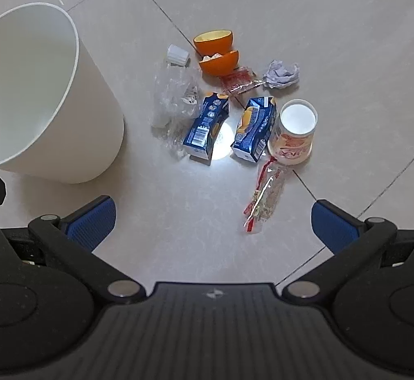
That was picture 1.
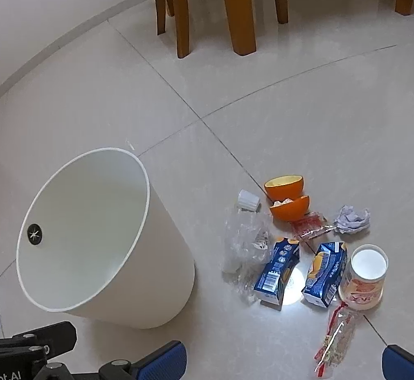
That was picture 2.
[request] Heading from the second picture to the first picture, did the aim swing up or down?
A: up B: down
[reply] B
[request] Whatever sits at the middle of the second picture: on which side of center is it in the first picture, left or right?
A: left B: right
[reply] A
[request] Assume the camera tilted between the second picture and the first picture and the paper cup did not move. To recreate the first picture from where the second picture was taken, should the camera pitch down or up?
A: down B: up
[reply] A
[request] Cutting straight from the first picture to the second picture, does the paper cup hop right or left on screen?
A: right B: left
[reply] A
